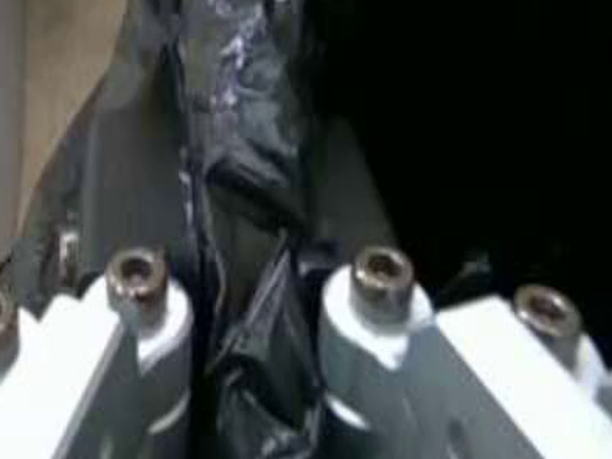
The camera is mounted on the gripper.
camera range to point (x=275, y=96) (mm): 96
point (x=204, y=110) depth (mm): 95
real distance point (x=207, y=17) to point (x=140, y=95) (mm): 17
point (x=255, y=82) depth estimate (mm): 96
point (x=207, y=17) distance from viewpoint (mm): 99
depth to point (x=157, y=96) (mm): 109
